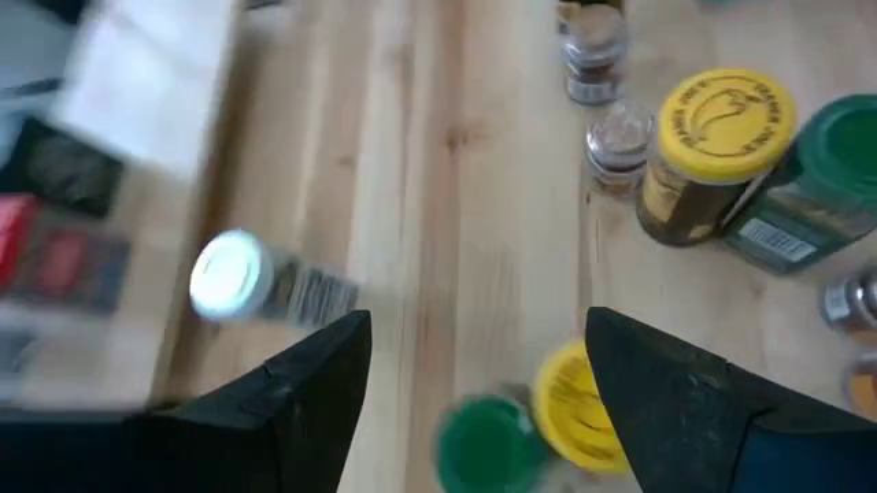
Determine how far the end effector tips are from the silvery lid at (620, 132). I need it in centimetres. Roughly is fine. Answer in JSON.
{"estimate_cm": 20}
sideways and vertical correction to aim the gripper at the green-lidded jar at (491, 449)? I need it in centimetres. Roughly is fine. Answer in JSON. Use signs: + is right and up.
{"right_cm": 1, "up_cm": -8}
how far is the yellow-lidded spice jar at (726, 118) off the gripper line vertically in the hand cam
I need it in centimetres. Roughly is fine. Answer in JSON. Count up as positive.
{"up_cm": 4}
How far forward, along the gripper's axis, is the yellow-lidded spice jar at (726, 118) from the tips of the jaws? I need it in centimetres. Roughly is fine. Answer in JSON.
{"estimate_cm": 9}
